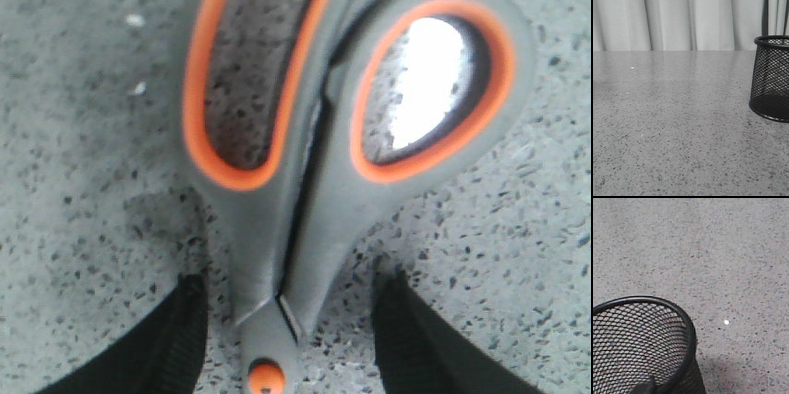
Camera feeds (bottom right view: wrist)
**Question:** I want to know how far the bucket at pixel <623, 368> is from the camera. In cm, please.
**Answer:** ~32.3 centimeters

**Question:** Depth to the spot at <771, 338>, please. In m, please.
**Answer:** ~0.363 meters

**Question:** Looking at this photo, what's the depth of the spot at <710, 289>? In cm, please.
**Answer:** ~42.6 centimeters

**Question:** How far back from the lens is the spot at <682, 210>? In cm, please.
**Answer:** ~54.5 centimeters

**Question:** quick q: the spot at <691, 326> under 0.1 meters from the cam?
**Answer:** nope

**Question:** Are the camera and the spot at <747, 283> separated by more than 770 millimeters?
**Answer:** nope

